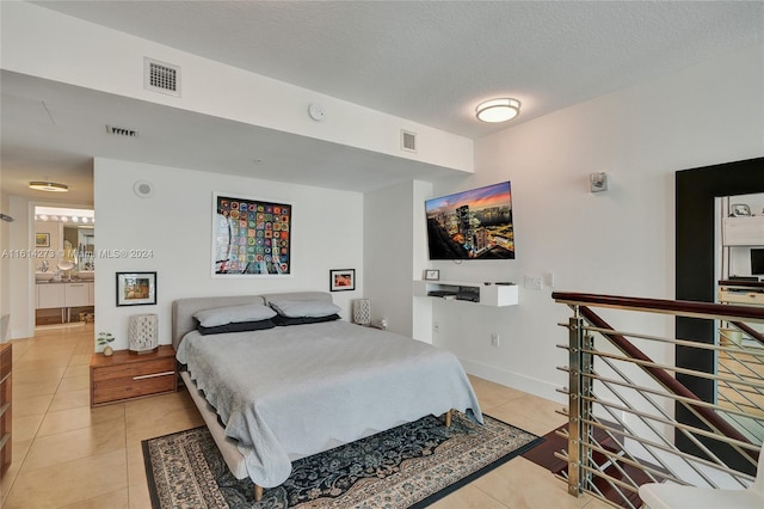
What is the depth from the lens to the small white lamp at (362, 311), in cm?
513.3
